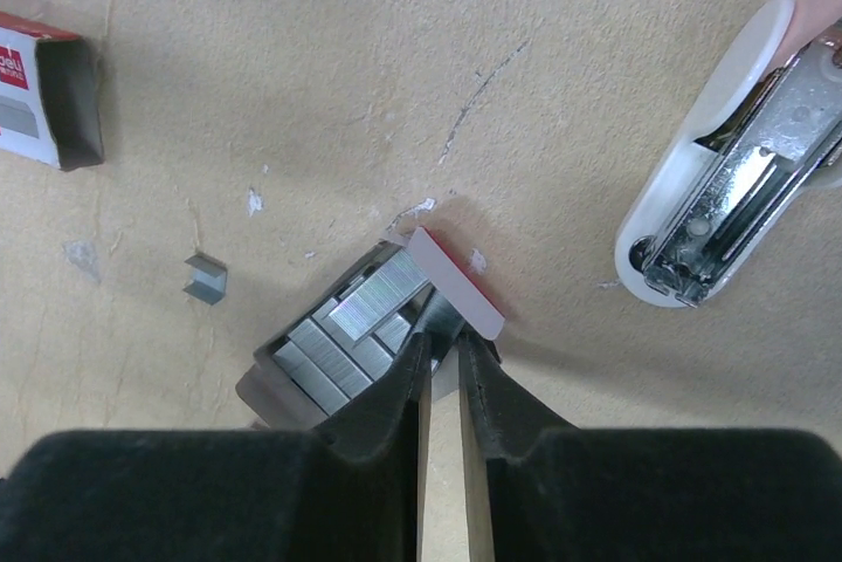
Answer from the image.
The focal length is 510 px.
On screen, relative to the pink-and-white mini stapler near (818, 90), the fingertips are lower.
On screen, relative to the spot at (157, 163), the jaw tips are lower.
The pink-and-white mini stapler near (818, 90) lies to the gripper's right.
